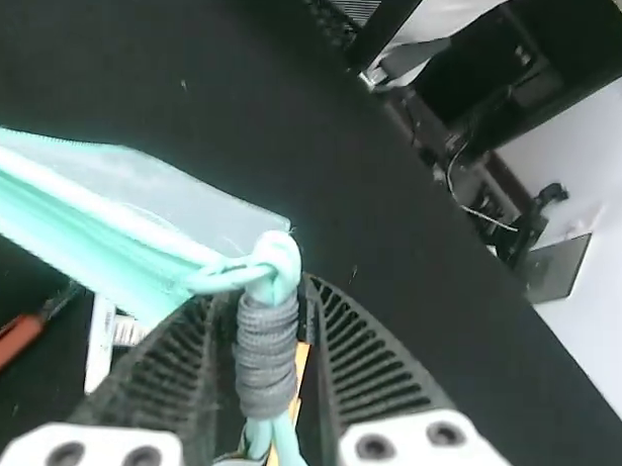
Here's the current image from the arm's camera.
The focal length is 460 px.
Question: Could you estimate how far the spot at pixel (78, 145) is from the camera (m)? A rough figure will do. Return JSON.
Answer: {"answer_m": 0.32}

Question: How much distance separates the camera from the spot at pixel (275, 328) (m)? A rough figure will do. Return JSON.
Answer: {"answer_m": 0.12}

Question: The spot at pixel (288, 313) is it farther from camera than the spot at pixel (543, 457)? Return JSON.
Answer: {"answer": false}

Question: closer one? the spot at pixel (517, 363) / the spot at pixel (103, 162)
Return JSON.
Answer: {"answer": "spot at pixel (103, 162)"}

